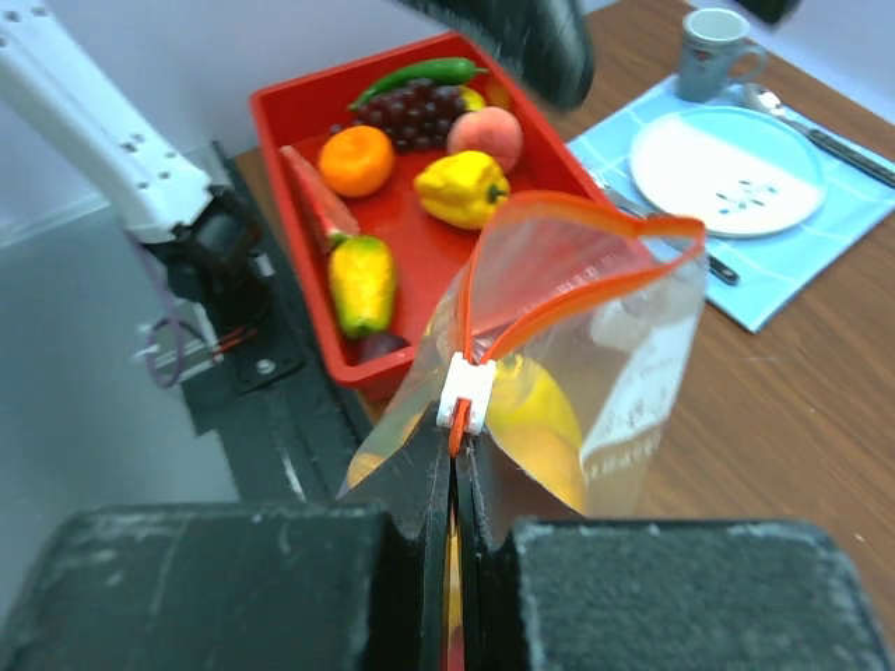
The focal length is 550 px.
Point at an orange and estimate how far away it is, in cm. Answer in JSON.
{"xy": [355, 164], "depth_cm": 60.5}
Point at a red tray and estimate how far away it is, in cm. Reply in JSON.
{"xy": [297, 111], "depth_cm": 68.0}
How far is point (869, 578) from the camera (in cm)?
40.1
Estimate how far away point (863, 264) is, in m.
0.544
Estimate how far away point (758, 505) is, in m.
0.434
